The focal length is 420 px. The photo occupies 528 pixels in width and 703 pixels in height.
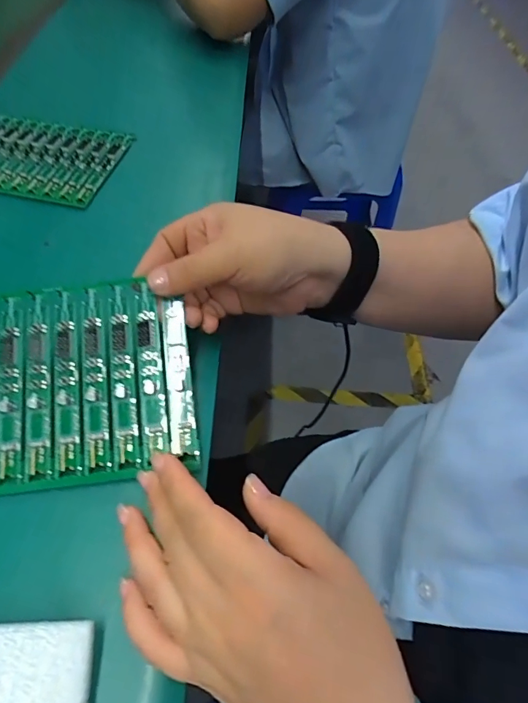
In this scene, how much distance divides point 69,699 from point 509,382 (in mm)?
244

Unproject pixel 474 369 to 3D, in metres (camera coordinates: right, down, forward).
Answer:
(0.120, 0.009, 0.255)

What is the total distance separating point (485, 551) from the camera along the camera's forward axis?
19.7 cm

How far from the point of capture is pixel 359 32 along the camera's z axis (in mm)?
614

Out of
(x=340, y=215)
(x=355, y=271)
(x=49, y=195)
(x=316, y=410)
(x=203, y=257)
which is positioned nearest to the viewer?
(x=203, y=257)

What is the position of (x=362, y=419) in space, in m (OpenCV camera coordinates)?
(0.238, 0.164, 1.082)

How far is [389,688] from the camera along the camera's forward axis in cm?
17.2

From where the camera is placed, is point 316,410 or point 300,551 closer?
point 300,551

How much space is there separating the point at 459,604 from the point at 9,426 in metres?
0.245

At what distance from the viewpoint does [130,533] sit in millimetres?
212

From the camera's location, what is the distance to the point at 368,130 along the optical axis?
2.544ft

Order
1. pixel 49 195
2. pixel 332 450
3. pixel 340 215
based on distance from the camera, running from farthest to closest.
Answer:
pixel 340 215 > pixel 332 450 > pixel 49 195

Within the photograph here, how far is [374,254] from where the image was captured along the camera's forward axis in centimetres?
26.9

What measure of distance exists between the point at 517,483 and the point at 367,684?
3.90 inches

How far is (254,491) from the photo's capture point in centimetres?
21.9

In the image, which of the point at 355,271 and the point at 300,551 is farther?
the point at 355,271

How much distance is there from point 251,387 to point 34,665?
2.606 ft

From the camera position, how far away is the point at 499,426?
0.213 meters

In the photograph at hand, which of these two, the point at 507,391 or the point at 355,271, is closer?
the point at 507,391

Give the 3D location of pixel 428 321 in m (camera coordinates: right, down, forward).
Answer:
(0.118, -0.023, 0.318)

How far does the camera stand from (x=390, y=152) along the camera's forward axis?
33.27 inches

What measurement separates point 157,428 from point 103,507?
0.054 meters

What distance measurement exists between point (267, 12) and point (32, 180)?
378mm
